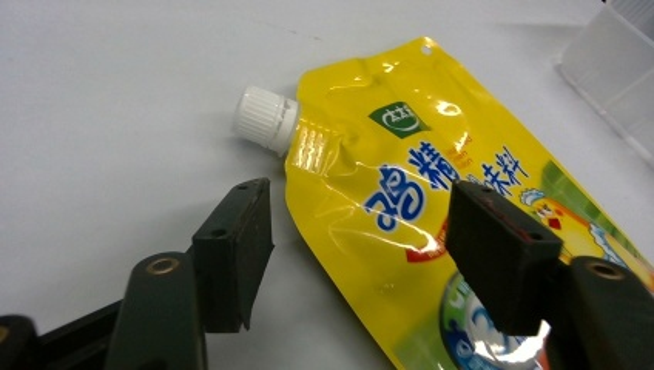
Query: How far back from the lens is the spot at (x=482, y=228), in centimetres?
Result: It's roughly 8.1 centimetres from the lens.
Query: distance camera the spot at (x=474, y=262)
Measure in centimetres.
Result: Roughly 8.5 centimetres.
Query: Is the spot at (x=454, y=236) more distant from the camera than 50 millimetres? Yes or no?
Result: Yes.
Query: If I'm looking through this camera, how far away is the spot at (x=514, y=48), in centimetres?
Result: Somewhere near 27.2 centimetres.
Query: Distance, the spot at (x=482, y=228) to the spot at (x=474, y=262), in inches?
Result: Just about 0.4 inches.
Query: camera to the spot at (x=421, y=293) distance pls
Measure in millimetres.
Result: Close to 110 millimetres.
